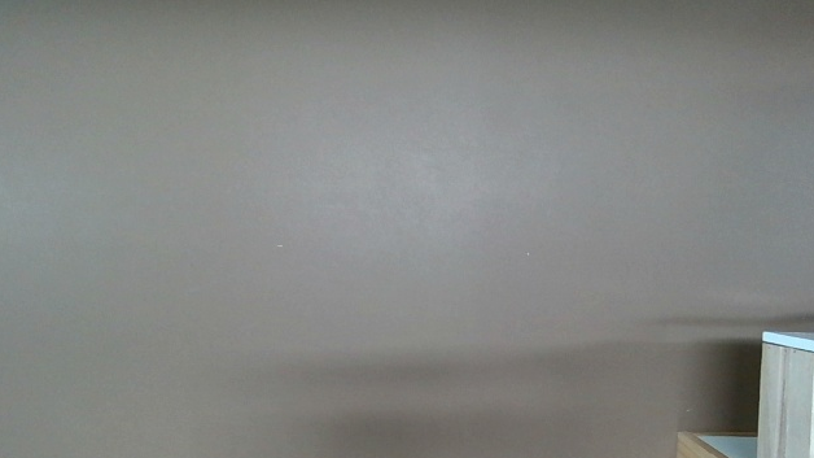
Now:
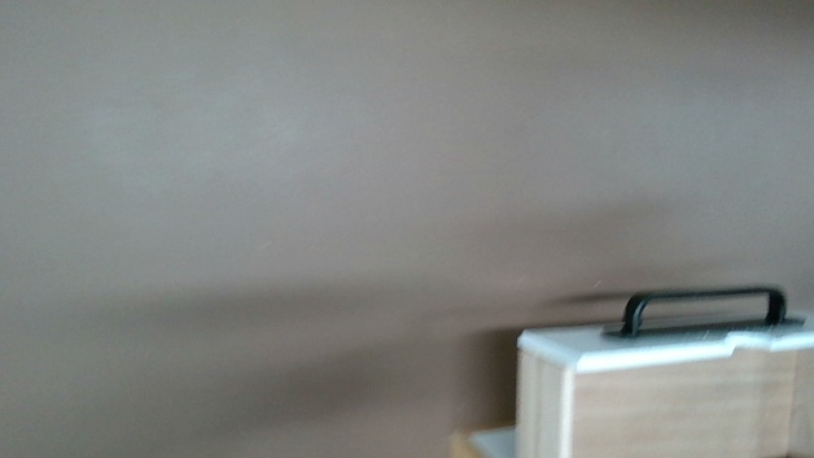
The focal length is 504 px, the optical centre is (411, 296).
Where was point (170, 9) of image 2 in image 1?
[475, 76]
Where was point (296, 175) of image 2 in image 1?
[556, 194]
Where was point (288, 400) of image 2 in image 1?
[535, 379]
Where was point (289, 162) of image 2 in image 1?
[552, 184]
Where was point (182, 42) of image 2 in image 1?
[481, 98]
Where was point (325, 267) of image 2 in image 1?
[575, 270]
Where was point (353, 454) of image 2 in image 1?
[585, 436]
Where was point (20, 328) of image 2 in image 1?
[355, 301]
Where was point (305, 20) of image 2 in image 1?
[572, 74]
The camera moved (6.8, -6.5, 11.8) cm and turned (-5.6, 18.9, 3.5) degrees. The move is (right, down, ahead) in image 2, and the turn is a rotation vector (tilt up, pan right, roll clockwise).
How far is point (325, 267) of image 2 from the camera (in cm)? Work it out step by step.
Same point in image 1: (575, 270)
Lens distortion: small
Corrected for the turn = (575, 270) rotated by (5.6, -18.9, -3.5) degrees = (401, 218)
Parallax in x = 401 - 325 = 76 px
Pixels from centre = 401 - 411 = -10 px
Depth = (focal length * move right - pixels from centre * move ahead) / parallax = (504 * 6.8 - (-10) * 11.8) / 76 = (3427.2 - (-118)) / 76 = 3545.2 / 76 = 46.6 cm
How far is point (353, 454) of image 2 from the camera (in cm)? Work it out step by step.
Same point in image 1: (585, 436)
Lens distortion: small
Corrected for the turn = (585, 436) rotated by (5.6, -18.9, -3.5) degrees = (417, 372)
Parallax in y = 372 - 454 = -82 px
Pixels from centre = 372 - 296 = 76 px
Depth = (focal length * move down - pixels from centre * move ahead) / parallax = (504 * (-6.5) - 76 * 11.8) / (-82) = (-3276 - 896.8) / (-82) = -4172.8 / (-82) = 50.9 cm
